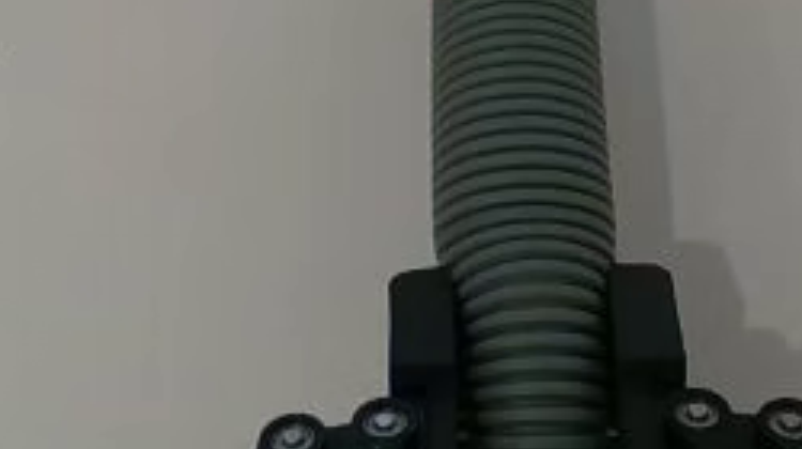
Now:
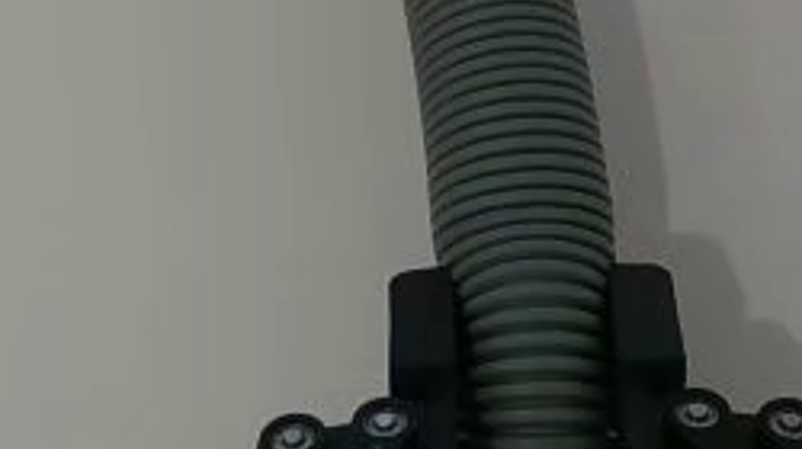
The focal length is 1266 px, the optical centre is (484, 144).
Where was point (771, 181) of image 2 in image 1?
out of view
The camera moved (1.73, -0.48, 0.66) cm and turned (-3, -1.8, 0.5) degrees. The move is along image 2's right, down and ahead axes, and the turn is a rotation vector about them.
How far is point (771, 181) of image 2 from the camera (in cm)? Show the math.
Match in image 1: out of view, so can't triangulate
Depth ≈ 18.9 cm
